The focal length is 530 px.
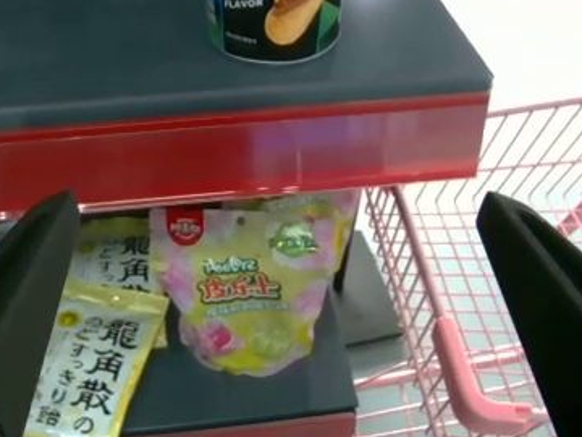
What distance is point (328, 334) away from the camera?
609 mm

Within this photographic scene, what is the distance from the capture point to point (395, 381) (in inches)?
42.36

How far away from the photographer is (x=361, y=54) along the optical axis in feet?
0.84

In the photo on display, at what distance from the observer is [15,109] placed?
0.728 feet

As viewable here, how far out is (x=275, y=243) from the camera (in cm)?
48.6

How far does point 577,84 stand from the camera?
168.4 centimetres

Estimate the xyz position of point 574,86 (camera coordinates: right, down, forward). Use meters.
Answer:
(0.839, -0.394, 1.677)

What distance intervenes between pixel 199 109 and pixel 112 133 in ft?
0.13

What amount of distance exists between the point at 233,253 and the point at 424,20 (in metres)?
0.27

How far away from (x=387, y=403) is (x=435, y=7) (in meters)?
0.94

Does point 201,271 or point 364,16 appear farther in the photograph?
point 201,271

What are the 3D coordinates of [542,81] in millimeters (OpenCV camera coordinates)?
(752, -413, 1690)

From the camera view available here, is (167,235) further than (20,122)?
Yes

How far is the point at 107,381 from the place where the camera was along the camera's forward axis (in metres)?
0.53

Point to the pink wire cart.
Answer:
[466, 386]

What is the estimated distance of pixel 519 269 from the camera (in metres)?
0.11

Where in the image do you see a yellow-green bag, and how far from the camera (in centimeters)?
(244,282), 49.4 centimeters

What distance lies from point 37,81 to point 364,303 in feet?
3.49

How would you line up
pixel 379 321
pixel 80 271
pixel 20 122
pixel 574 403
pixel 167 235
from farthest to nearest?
1. pixel 379 321
2. pixel 80 271
3. pixel 167 235
4. pixel 20 122
5. pixel 574 403
